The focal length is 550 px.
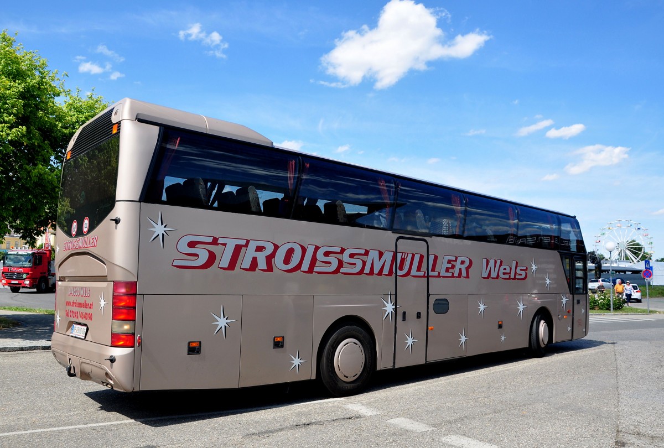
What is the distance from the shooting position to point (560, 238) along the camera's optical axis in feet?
43.9

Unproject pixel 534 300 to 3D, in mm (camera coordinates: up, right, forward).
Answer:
(-1706, 4513, 12219)

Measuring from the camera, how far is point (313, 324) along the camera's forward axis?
24.2 ft

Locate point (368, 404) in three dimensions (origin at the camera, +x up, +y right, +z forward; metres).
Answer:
(-2.38, 0.49, 7.25)

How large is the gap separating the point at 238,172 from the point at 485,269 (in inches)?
228

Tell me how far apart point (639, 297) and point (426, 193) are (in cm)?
4667

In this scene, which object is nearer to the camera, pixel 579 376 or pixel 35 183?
pixel 579 376

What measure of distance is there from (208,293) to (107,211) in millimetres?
1448

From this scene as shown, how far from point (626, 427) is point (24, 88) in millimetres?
14683

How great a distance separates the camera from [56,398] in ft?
24.0

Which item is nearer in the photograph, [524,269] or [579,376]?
[579,376]

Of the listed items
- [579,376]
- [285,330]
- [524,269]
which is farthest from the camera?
[524,269]

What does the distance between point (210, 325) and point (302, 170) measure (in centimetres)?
246

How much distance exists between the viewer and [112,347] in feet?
19.0

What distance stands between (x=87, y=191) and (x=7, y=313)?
1642 centimetres

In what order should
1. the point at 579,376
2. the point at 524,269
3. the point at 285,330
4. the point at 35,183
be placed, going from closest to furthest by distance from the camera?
1. the point at 285,330
2. the point at 579,376
3. the point at 524,269
4. the point at 35,183

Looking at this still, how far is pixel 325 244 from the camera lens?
7.61 meters

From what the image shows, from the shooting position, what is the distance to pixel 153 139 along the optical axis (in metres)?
6.07

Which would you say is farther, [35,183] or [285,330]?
[35,183]

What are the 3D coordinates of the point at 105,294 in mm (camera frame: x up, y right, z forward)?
(-768, -2465, 5973)

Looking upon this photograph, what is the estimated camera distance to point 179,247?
6.12 m

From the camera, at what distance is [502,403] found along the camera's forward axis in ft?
24.0

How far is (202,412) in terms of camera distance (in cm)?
673
